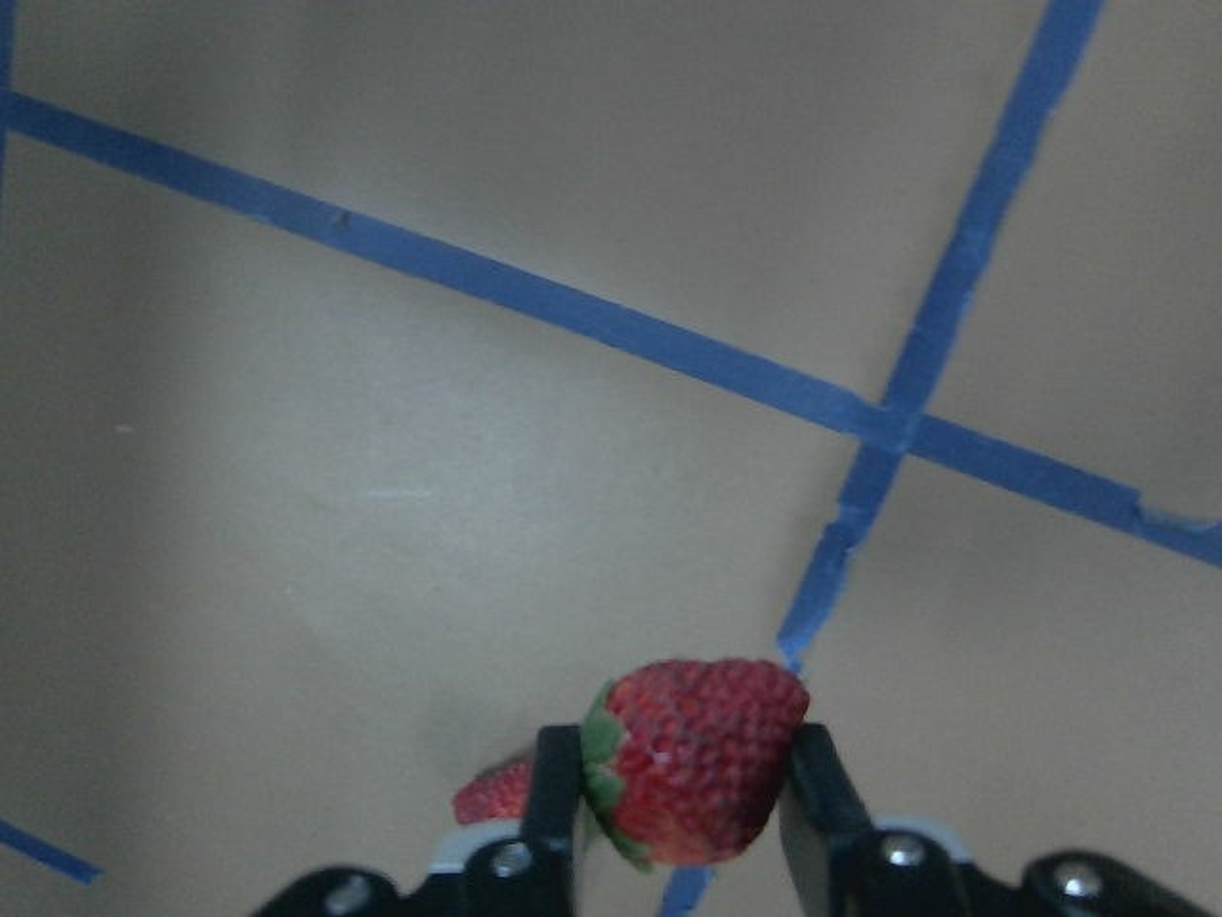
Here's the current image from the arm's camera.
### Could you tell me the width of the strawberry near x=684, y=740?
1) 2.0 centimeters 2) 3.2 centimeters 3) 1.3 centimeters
2

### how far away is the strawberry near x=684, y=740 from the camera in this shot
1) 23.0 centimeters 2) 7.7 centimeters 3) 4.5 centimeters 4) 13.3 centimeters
4

